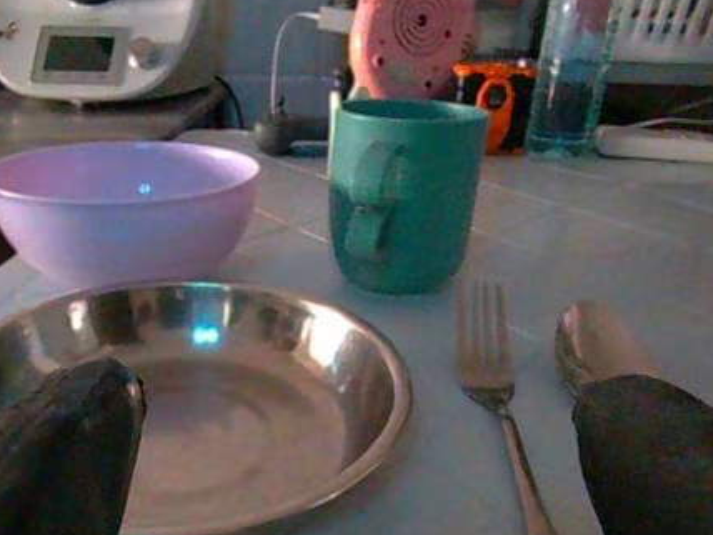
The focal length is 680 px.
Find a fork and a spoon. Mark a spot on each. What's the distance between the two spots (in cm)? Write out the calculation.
Fork: at (520, 469), depth ≈ 23.4 cm
Spoon: at (597, 342), depth ≈ 29.1 cm
Difference in the image plane ≈ 7.0 cm
Depth difference = 29.1 - 23.4 = 5.7 cm
Straight-line distance = √(difference in the image plane² + depth difference²) = √(7.0² + 5.7²) = 9.0 cm
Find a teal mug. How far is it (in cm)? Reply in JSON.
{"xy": [405, 192], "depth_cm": 32.2}
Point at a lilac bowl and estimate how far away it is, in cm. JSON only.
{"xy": [119, 209], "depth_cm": 29.2}
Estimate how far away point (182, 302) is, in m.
0.29
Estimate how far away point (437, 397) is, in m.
0.28
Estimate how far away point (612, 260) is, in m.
0.43
